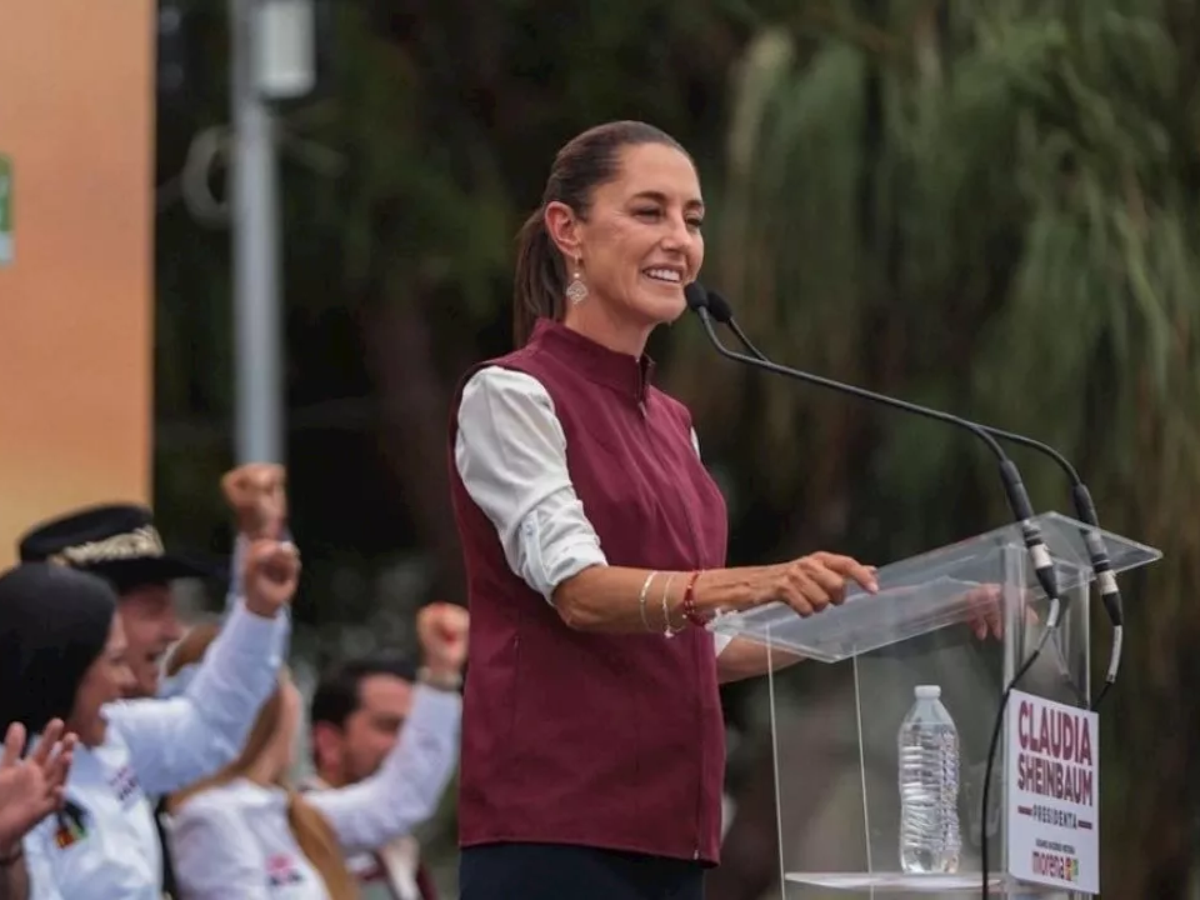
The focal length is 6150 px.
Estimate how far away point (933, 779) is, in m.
7.770
